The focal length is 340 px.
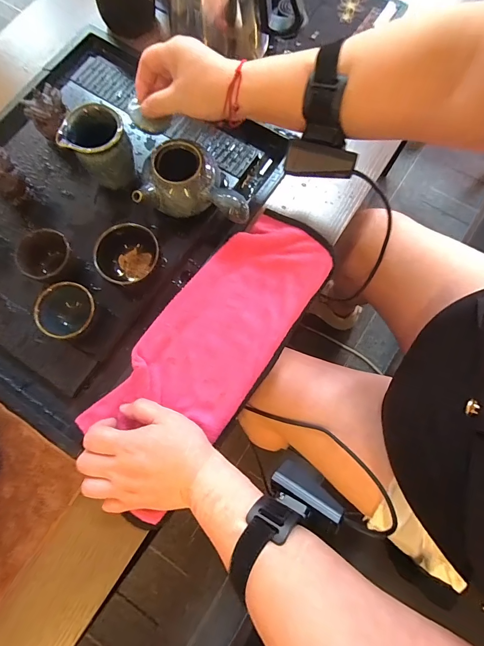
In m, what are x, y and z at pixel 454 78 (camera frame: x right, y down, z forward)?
(0.153, -0.175, 0.244)

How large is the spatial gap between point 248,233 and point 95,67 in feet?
1.139

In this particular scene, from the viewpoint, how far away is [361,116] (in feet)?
0.972

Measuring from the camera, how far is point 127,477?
0.320m

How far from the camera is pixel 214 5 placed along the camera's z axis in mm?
418

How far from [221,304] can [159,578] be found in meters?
0.756

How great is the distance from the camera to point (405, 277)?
491mm

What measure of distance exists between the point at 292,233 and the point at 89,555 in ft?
1.355

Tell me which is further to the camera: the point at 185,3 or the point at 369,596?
the point at 185,3

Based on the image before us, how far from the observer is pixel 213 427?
0.366 m

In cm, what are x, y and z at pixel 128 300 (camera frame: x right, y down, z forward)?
(-14.6, -3.0, 44.1)

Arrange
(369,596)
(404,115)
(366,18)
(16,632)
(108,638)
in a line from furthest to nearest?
(108,638), (366,18), (16,632), (404,115), (369,596)

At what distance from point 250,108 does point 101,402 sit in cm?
33.6

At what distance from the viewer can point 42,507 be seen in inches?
13.81

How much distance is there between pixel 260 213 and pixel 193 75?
159 mm

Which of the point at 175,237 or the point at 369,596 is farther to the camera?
the point at 175,237

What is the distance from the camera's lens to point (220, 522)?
28.3cm

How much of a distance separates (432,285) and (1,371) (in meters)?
0.567

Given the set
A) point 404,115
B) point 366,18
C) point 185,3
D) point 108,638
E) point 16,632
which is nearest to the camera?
point 404,115

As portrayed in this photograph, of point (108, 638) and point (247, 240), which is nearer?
point (247, 240)

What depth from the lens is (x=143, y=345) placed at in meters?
0.380

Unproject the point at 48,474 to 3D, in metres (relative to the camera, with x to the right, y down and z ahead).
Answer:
(-0.203, 0.159, 0.357)

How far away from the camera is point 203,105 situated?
1.137 feet
